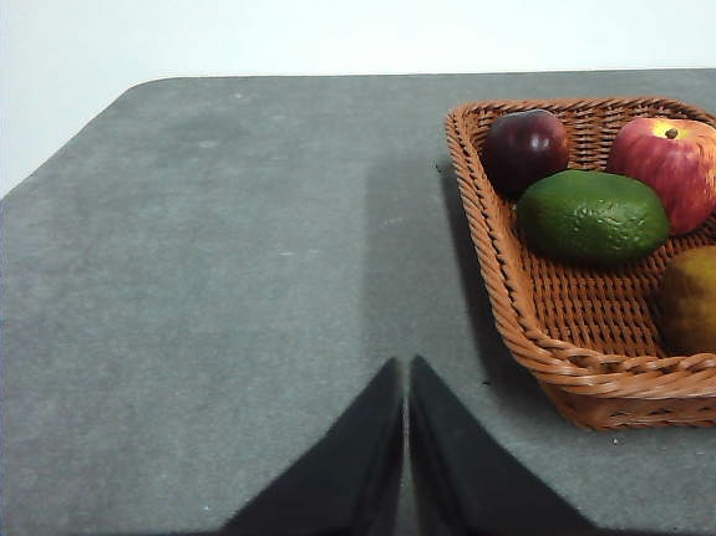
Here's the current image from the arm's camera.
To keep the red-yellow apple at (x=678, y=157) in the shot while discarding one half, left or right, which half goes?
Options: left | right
left
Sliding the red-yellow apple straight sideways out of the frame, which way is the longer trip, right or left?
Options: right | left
left
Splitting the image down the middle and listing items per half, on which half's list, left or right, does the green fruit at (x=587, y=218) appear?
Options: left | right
right
